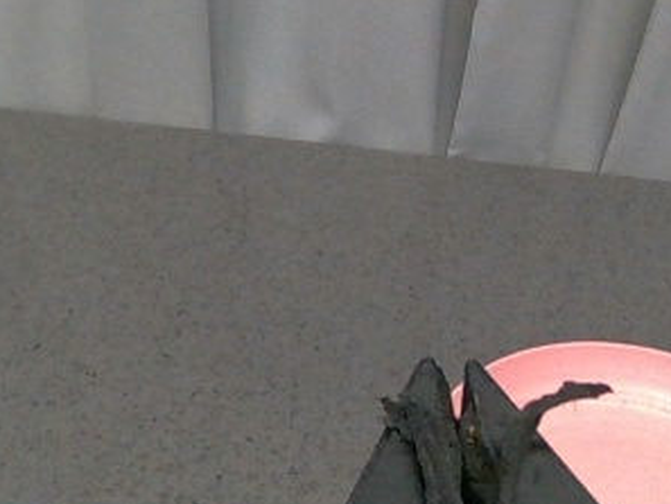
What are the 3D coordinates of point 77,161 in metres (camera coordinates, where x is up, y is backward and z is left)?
(0.071, -0.709, 0.202)

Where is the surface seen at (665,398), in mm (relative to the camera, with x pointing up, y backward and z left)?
(-81, -498, -183)

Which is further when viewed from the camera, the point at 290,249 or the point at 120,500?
the point at 290,249

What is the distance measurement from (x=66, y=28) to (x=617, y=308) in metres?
0.482

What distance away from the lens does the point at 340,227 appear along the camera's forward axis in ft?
2.136

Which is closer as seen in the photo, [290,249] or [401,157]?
[290,249]

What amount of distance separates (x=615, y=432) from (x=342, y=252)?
0.226 metres

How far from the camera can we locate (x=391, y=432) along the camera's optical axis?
0.086m

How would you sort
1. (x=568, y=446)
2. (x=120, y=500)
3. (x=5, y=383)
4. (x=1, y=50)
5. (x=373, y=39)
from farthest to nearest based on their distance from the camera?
(x=1, y=50) > (x=373, y=39) > (x=5, y=383) > (x=568, y=446) > (x=120, y=500)

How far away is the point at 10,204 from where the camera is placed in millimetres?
657

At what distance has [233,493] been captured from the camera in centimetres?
45.0

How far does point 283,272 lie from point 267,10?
23.0cm

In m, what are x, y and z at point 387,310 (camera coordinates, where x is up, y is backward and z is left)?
(-0.037, -0.575, -0.033)

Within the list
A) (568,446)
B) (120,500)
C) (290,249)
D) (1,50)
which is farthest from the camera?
(1,50)

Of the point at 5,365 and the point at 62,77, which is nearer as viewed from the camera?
the point at 5,365

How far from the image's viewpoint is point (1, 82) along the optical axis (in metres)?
0.772

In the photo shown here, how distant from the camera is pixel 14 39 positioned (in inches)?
29.42

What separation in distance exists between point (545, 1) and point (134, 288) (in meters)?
0.360

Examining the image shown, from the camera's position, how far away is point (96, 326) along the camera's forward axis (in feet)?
1.804

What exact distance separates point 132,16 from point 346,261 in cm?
27.8

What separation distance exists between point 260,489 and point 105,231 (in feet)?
0.834

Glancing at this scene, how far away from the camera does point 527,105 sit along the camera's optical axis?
71.1cm

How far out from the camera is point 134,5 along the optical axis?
71.4cm
